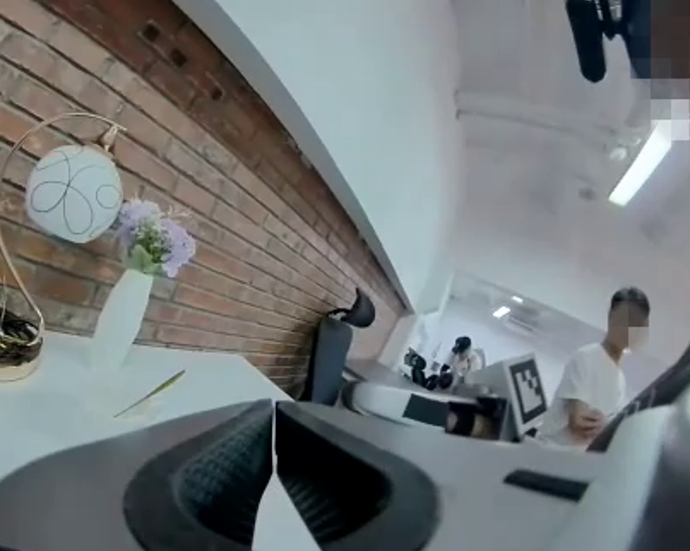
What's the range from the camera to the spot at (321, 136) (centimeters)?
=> 63 cm
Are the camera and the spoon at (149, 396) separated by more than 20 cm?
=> Yes
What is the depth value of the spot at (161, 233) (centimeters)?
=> 33 cm
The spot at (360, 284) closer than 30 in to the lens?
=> No
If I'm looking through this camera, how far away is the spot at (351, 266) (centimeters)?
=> 143 cm
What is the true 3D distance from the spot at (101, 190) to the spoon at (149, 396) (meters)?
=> 0.37 m
